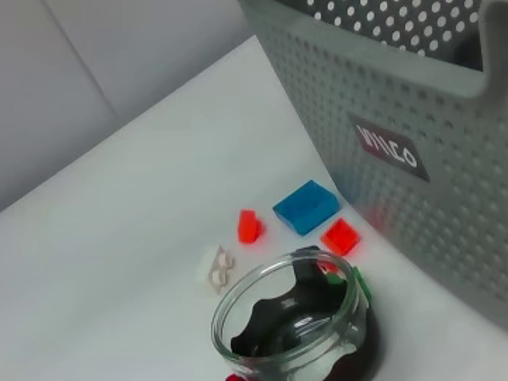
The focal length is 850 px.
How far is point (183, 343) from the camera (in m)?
0.51
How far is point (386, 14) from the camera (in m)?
0.52
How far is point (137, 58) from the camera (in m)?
0.81
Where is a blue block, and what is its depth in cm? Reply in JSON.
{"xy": [311, 204], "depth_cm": 52.7}
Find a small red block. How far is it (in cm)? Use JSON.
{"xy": [342, 236], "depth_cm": 49.3}
